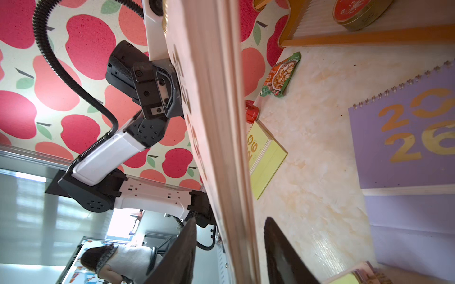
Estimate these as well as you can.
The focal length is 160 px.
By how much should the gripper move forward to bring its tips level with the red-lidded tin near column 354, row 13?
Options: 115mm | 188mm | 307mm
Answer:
307mm
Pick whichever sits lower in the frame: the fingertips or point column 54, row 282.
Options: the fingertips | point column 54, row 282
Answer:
point column 54, row 282
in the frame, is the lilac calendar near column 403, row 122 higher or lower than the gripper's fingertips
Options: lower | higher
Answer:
higher
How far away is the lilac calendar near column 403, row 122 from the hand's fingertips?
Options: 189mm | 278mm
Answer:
278mm
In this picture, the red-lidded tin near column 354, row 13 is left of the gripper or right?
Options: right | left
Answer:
right
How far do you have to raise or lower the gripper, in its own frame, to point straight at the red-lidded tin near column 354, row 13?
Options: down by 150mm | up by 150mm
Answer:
up by 150mm
